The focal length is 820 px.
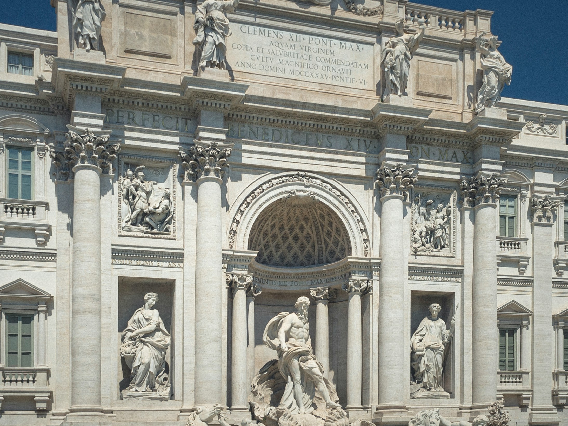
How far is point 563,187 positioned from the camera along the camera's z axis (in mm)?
29201

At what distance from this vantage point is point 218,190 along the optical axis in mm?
23699

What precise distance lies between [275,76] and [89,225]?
7394 mm

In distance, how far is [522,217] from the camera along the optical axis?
28.6 meters

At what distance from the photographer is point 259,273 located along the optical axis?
85.4ft

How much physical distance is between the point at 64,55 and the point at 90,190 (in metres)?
3.91

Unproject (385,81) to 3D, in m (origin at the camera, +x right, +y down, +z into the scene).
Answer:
(3.21, -4.13, 26.10)

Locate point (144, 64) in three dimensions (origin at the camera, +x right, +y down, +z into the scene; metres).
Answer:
(-4.07, -4.31, 24.05)

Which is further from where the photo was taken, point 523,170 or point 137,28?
point 523,170

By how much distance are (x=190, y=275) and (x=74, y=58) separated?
22.3ft

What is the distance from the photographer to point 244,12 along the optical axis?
2524 cm

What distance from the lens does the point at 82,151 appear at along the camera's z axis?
22.5 meters

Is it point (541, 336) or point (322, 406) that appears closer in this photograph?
point (322, 406)

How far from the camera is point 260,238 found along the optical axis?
26.3 meters

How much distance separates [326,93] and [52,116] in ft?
27.2

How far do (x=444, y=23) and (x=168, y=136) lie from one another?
10.6 meters

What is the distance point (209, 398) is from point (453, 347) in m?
8.40

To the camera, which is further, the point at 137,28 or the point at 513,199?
the point at 513,199

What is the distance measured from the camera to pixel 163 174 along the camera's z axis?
78.5ft

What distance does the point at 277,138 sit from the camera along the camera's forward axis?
25022 mm

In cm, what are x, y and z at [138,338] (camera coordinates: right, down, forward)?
(-410, 353, 2282)
